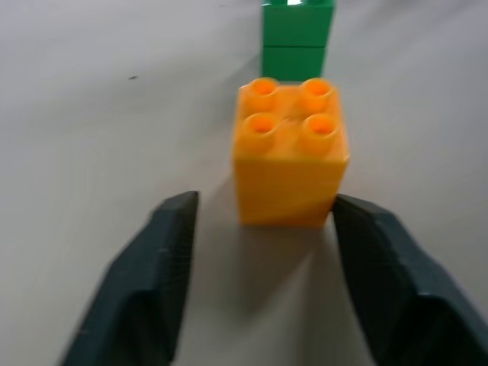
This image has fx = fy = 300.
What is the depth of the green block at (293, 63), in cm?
14.5
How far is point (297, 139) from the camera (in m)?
0.084
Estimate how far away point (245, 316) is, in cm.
8.5
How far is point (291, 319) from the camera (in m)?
0.084
